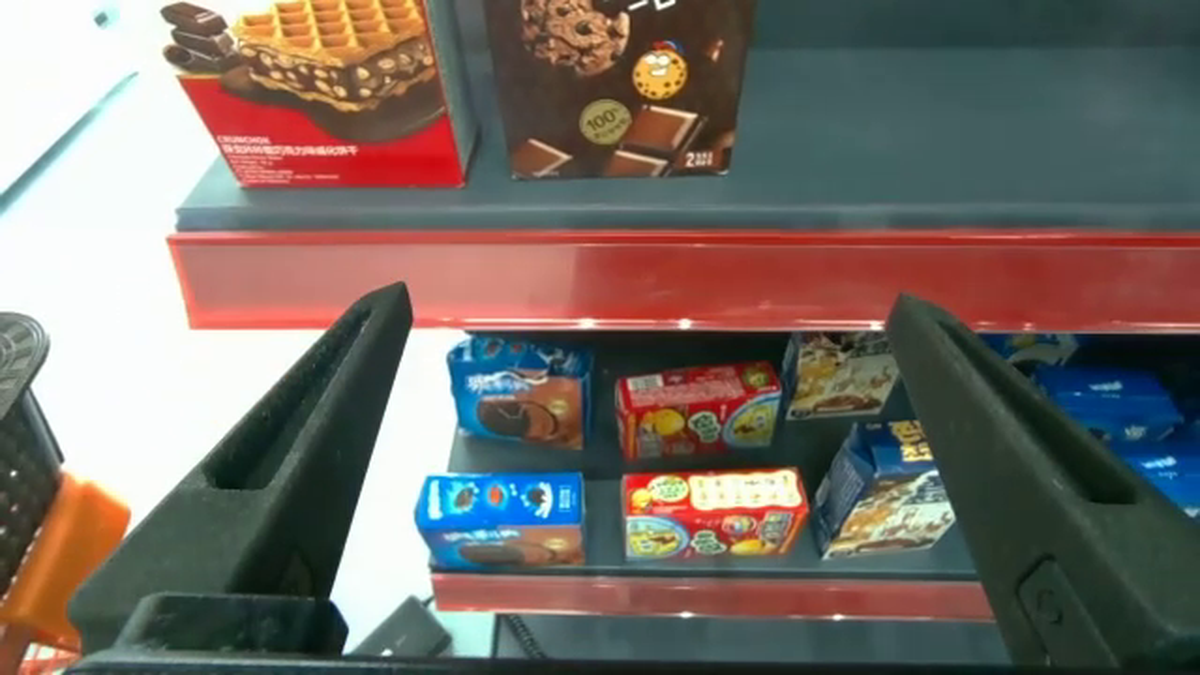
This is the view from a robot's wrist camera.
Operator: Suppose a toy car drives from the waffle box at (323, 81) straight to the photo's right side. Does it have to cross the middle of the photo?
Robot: yes
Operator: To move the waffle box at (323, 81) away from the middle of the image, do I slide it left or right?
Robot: left
